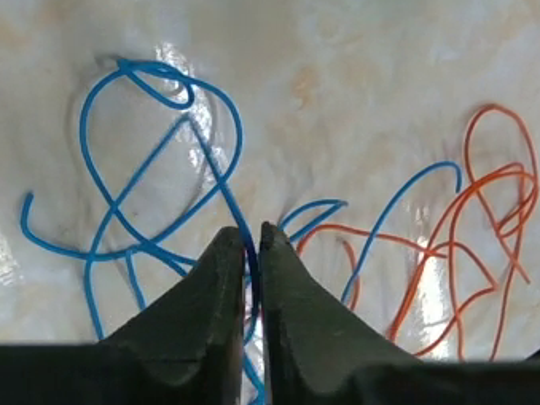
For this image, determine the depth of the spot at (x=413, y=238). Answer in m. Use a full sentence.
The z-distance from the camera to the spot at (x=413, y=238) is 0.279 meters.
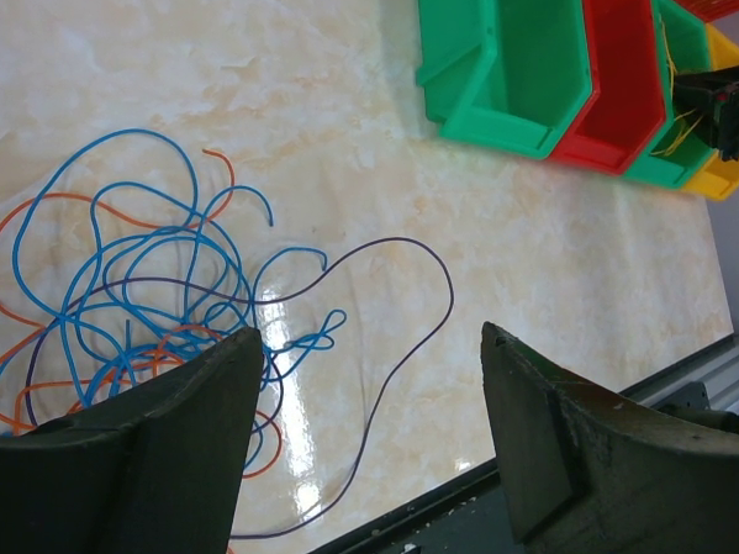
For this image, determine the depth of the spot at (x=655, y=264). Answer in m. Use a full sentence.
The z-distance from the camera to the spot at (x=655, y=264) is 0.565 meters.
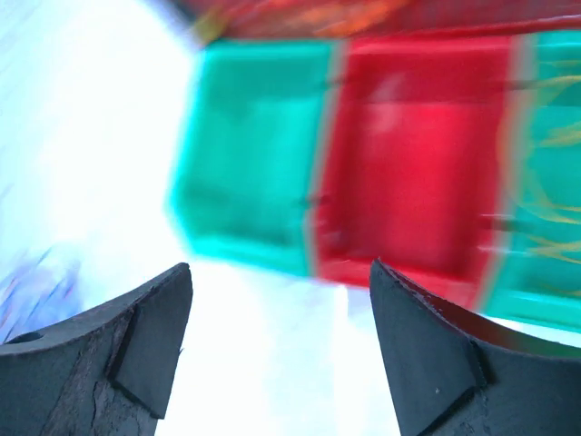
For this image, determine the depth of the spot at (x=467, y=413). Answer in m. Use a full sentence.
The z-distance from the camera to the spot at (x=467, y=413) is 0.070 meters.
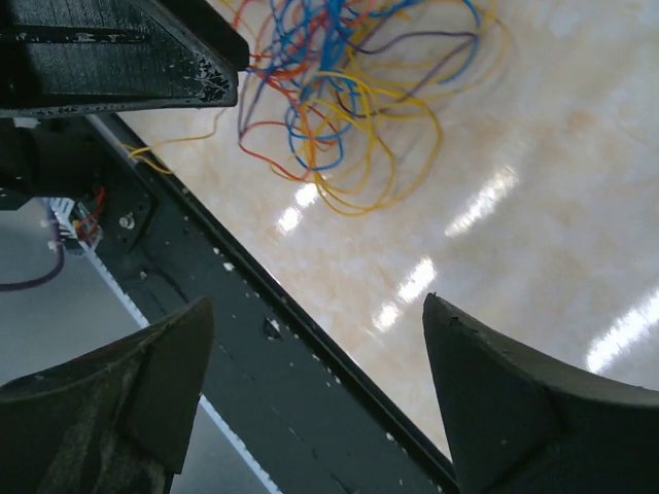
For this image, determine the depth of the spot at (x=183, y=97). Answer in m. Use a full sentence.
The z-distance from the camera to the spot at (x=183, y=97) is 0.148 meters.
